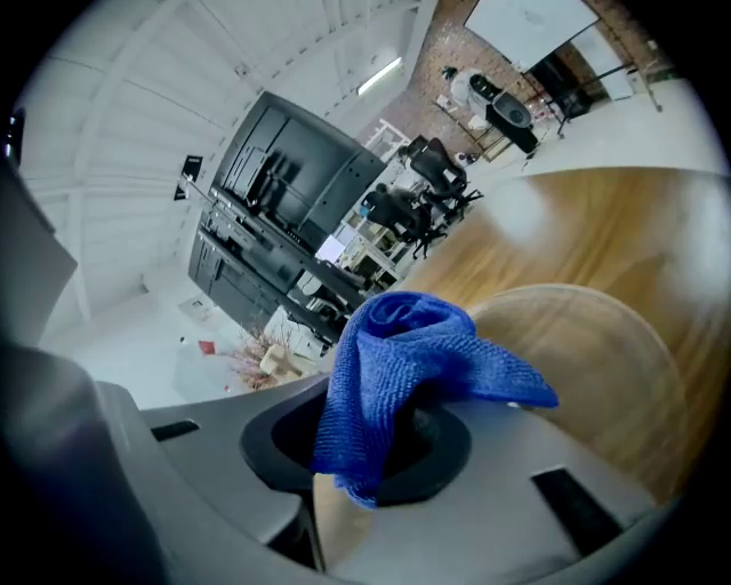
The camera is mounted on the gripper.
Of the surface at (399, 219) and the cloth at (400, 371), the one farther from the camera is the surface at (399, 219).
Of the surface at (451, 263) and the surface at (386, 432), the one farther from the camera is the surface at (451, 263).
Of the surface at (347, 254) and the surface at (508, 263), the one farther from the camera is the surface at (347, 254).
Of the surface at (393, 202) and the surface at (506, 359), the one farther from the camera is the surface at (393, 202).
Going straight from the cloth at (400, 371) to the surface at (393, 202) covers 2142 millimeters.
The surface at (451, 263) lies at a distance from the surface at (386, 432) of about 303 millimeters.
